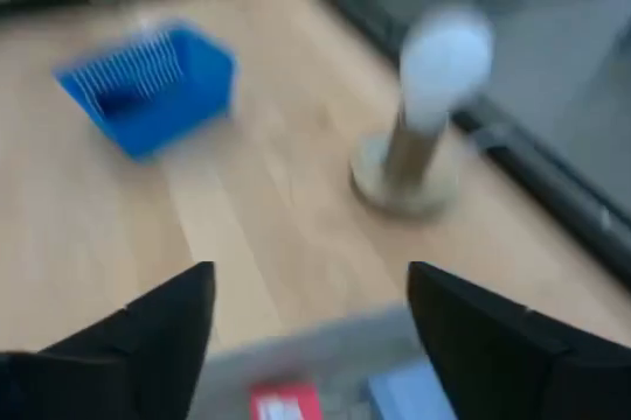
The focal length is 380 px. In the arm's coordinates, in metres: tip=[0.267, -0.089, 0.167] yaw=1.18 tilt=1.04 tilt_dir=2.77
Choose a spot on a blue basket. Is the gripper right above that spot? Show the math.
Blue basket: at (148, 88)
Where the gripper would land: (301, 407)
Error right in the picture ~ -0.160 m
Error up in the picture ~ 0.329 m
Picture right, in the arm's axes = (cos(yaw), sin(yaw)) = (cos(1.18), sin(1.18)) = (0.381, 0.925)
Picture up, in the arm's axes = (-sin(yaw), cos(yaw)) = (-0.925, 0.381)
Move = error right * picture right + error up * picture up = -0.160 * (0.381, 0.925) + 0.329 * (-0.925, 0.381) = (-0.365, -0.023) m
New position = tip + move = (0.267, -0.089) + (-0.365, -0.023) = (-0.098, -0.112) m
Length of the move = sqrt((-0.365)**2 + (-0.023)**2) = 0.366 m
Lined up (within 0.02 m)? 0.366 >= 0.02, so no
